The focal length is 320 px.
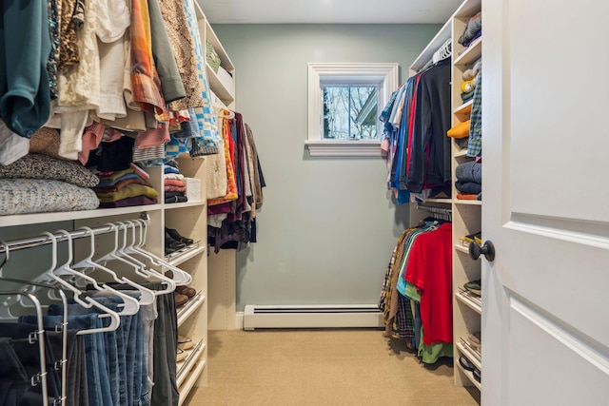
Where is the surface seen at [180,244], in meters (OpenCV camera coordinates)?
(-0.62, 0.21, 1.59)

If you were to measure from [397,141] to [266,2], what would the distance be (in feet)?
4.41

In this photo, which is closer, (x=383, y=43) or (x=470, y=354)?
(x=470, y=354)

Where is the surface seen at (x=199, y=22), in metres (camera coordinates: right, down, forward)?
(-0.57, -0.99, 1.73)

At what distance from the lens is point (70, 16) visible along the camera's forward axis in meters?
0.68

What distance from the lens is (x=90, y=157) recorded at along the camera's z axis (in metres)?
1.05

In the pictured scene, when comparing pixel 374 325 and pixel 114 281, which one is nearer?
pixel 114 281

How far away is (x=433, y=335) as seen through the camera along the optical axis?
6.21ft

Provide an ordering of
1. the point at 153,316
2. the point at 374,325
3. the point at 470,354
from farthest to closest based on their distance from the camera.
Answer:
the point at 374,325
the point at 470,354
the point at 153,316

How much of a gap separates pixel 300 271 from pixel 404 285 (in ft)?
2.95

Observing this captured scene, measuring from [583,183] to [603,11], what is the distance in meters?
0.28

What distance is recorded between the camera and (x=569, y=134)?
1.93 feet

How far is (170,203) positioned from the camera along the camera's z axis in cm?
141

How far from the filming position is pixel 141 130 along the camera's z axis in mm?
902

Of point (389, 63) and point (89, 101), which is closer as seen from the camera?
point (89, 101)

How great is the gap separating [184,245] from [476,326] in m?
1.67

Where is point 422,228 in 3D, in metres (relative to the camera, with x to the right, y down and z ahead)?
(0.80, 0.18, 2.17)

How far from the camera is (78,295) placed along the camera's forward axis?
845 mm

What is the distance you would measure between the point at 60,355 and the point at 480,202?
5.38 feet

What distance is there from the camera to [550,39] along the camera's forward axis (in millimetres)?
638

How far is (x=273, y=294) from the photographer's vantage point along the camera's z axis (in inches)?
101

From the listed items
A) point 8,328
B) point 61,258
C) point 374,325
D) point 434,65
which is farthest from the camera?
point 374,325

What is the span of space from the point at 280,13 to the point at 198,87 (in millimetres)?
1675
